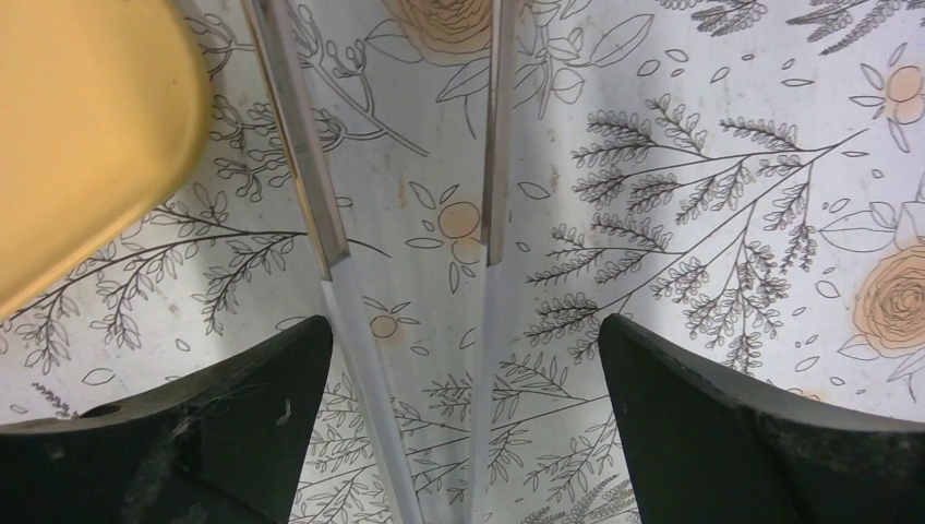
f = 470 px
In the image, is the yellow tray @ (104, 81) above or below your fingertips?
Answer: above
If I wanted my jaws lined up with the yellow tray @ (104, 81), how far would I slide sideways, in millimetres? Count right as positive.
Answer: -96
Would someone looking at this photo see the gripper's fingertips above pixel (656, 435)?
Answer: yes
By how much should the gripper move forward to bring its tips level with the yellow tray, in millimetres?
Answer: 36
